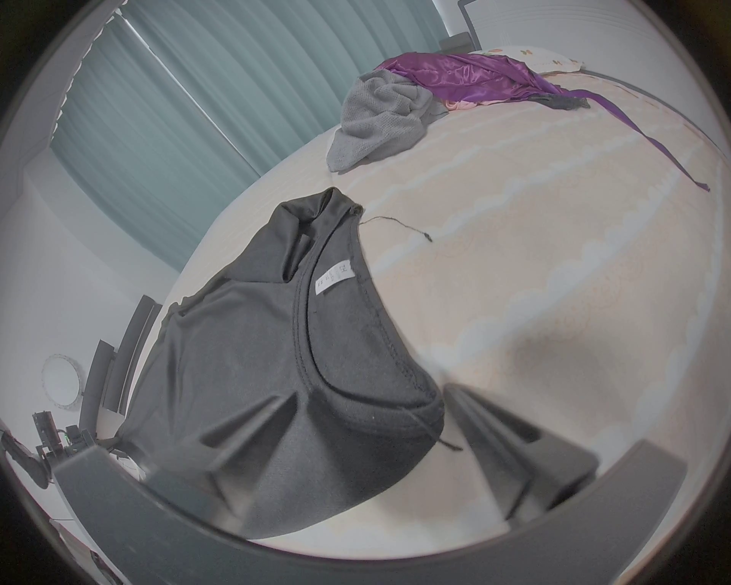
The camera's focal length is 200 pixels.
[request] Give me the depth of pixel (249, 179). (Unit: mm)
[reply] 1292
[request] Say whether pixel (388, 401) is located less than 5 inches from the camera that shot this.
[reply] Yes.
